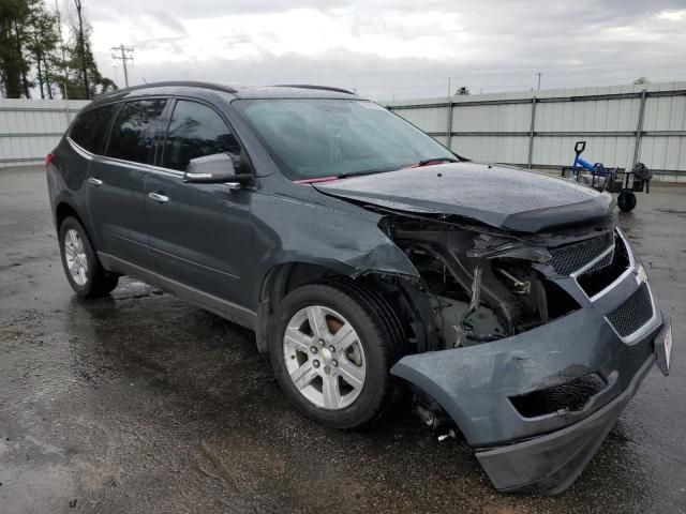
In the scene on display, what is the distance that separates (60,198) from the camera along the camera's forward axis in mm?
5273

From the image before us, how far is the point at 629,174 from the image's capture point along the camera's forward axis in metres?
10.3

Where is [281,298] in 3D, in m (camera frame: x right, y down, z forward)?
(-0.36, 0.24, 3.31)

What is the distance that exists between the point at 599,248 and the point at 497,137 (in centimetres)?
1671

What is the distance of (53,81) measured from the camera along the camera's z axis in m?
46.2

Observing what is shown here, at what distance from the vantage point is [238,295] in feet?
11.5

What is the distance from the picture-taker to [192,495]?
254 centimetres

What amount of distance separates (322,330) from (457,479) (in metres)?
0.98

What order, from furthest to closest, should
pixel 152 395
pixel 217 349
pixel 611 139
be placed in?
pixel 611 139 → pixel 217 349 → pixel 152 395

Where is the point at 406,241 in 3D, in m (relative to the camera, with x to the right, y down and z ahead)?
(0.32, -0.08, 2.82)

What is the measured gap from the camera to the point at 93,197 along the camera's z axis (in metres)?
4.74

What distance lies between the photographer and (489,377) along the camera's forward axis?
231 centimetres

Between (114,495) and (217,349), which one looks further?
(217,349)

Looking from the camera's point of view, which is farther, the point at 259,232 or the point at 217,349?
the point at 217,349

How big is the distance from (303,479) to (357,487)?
259mm

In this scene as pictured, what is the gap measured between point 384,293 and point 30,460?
1.95 meters

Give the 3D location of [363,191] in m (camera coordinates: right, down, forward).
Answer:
(0.11, -0.33, 2.87)

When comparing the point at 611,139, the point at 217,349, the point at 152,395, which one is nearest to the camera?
the point at 152,395

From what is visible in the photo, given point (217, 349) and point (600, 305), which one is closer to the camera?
point (600, 305)

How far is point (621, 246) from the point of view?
3.20 m

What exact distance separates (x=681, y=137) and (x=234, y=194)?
15.5 meters

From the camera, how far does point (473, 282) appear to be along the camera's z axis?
8.44ft

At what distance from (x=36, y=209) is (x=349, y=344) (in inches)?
438
